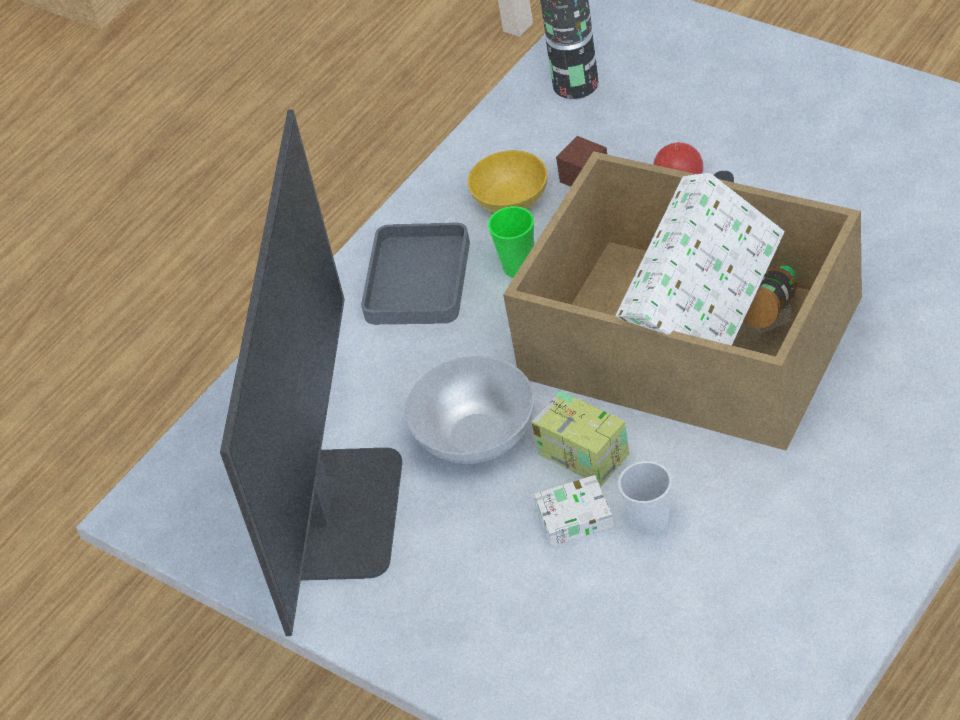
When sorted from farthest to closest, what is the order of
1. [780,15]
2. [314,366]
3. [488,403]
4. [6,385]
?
[780,15] → [6,385] → [488,403] → [314,366]

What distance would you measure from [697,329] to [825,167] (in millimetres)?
520

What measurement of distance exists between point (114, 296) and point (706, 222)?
1654mm

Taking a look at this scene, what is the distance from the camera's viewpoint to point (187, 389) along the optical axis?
12.923 feet

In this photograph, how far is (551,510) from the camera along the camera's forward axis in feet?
9.20

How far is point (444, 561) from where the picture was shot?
2807 millimetres

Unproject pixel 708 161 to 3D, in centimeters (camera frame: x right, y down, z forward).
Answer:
(34.9, -30.3, 325.5)

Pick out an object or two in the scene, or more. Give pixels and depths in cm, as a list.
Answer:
- box (580, 437): 282.6 cm
- can (573, 68): 334.3 cm

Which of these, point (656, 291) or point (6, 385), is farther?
point (6, 385)

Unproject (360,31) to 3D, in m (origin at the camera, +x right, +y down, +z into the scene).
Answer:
(-0.257, -0.707, 4.585)

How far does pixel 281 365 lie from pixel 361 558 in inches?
13.46

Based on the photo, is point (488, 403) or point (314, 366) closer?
point (314, 366)

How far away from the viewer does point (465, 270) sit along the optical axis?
3167mm

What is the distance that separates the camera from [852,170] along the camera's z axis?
3.20 metres

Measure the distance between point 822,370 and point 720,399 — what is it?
17.6cm

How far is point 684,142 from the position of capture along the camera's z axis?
10.797 ft

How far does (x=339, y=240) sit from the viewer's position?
415.2cm

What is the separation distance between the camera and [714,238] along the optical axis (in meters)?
2.83
